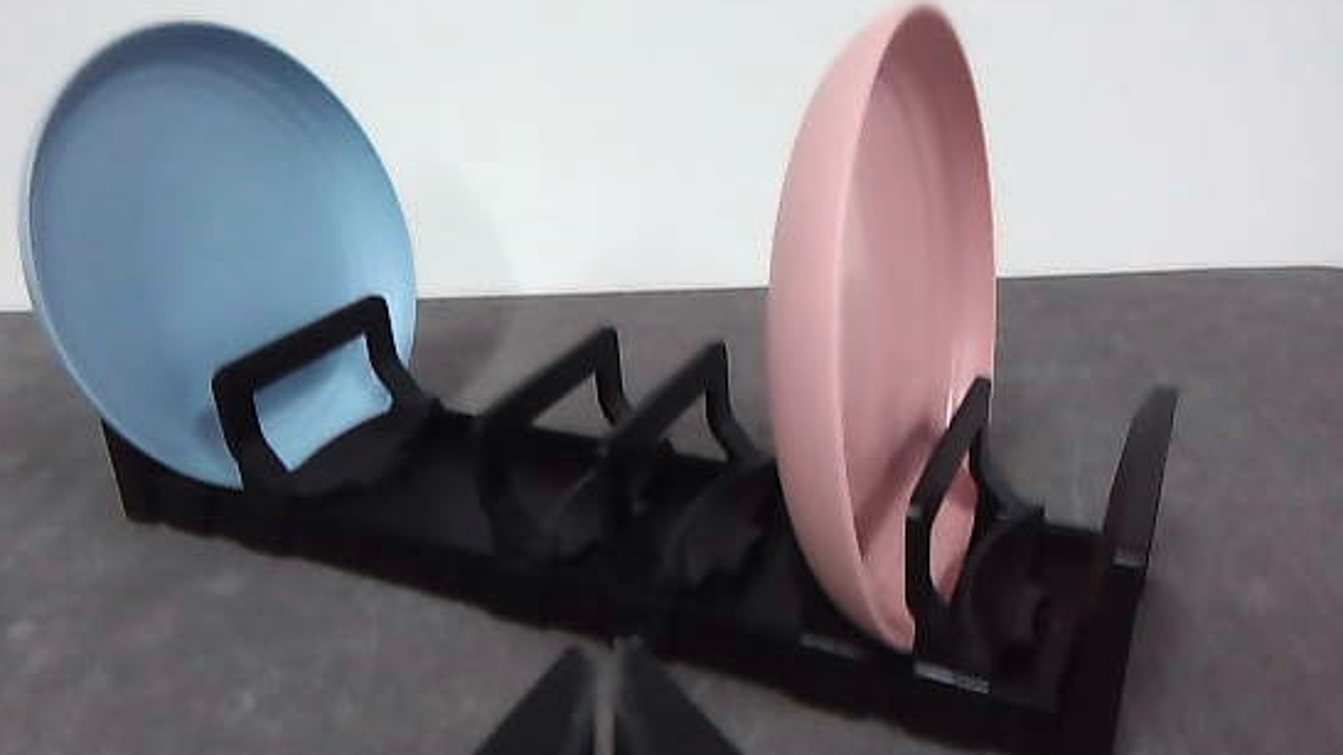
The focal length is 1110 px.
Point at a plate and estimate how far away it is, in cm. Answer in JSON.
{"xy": [881, 269], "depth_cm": 38.4}
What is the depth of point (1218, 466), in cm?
48.7
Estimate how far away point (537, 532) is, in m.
0.414
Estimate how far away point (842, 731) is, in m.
0.348
